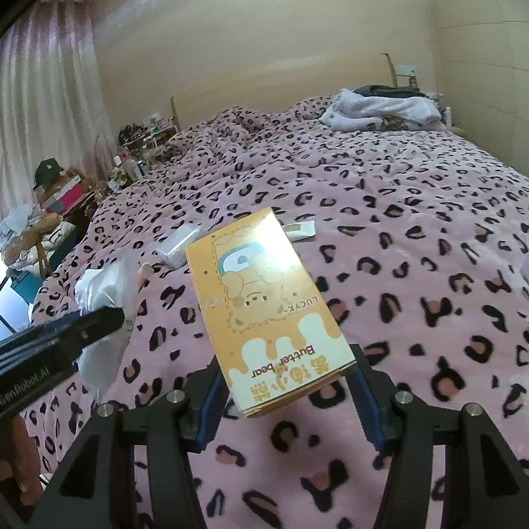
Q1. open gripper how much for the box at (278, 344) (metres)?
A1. Just about 0.045 metres.

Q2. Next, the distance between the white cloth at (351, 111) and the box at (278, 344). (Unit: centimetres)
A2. Around 106.9 centimetres, point to point.

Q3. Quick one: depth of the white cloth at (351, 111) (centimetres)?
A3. Close to 83.3 centimetres.

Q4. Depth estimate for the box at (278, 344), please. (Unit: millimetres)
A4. The camera is 88 millimetres from the box at (278, 344).

